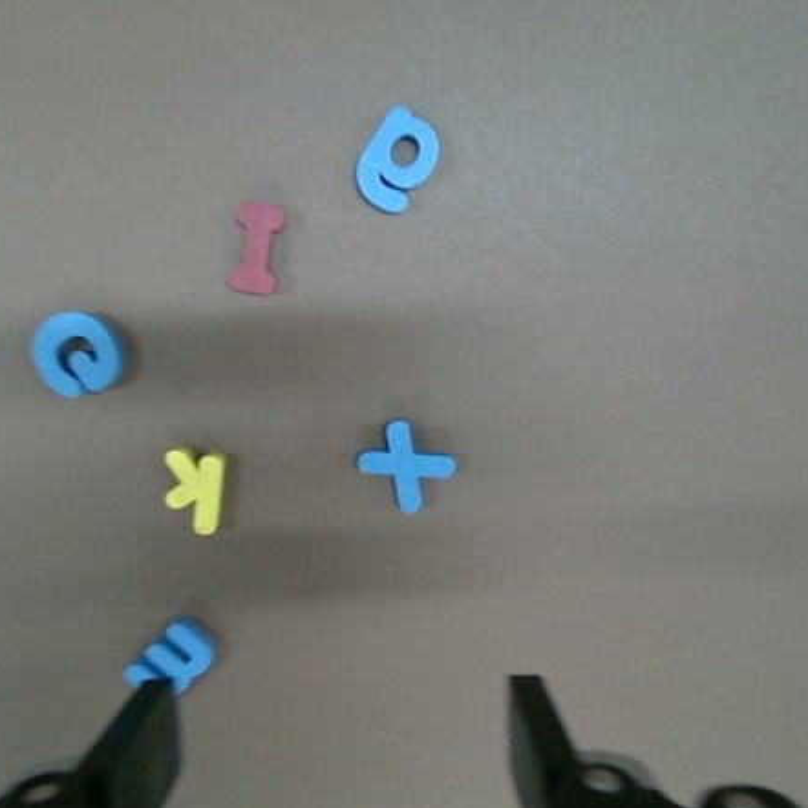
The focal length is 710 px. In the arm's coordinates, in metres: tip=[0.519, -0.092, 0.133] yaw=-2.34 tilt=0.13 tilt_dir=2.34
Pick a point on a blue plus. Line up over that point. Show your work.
Blue plus: at (406, 465)
Where the gripper would land: (361, 508)
Gap right in the image ≈ 0.019 m
Gap up in the image ≈ 0.021 m
Image right, in the arm's axes = (cos(yaw), sin(yaw)) = (cos(-2.34), sin(-2.34)) = (-0.696, -0.718)
Image up, in the arm's axes = (-sin(yaw), cos(yaw)) = (0.718, -0.696)
Move = gap right · image right + gap up · image up = 0.019 · (-0.696, -0.718) + 0.021 · (0.718, -0.696) = (0.002, -0.028) m
New position = tip + move = (0.519, -0.092) + (0.002, -0.028) = (0.521, -0.120) m
Length of the move = √(0.002² + (-0.028)²) = 0.028 m
Already lined up (within 0.02 m)? 0.028 ≥ 0.02, so no
